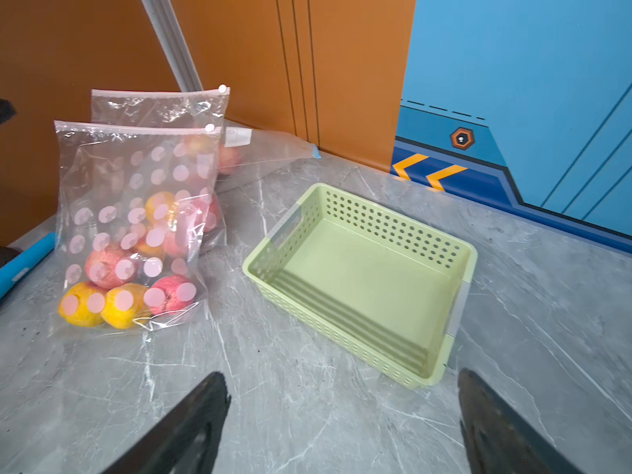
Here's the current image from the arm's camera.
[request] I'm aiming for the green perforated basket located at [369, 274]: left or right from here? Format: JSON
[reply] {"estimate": "right"}
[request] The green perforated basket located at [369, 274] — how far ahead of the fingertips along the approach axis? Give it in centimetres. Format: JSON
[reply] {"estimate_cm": 32.9}
